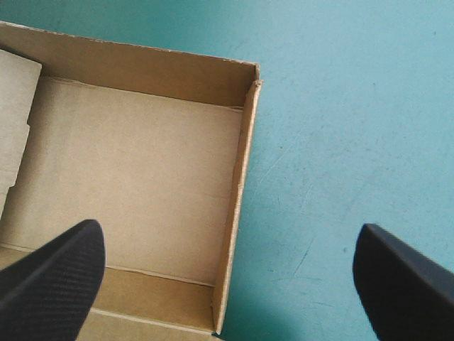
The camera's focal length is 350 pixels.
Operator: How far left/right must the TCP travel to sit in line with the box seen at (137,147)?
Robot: 3.6 inches to the left
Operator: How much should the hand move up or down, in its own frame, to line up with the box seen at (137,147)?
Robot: 1.8 inches down
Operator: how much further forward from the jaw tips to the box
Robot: 9.1 inches
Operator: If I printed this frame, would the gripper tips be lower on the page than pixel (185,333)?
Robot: no
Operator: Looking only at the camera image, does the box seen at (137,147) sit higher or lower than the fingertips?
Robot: higher
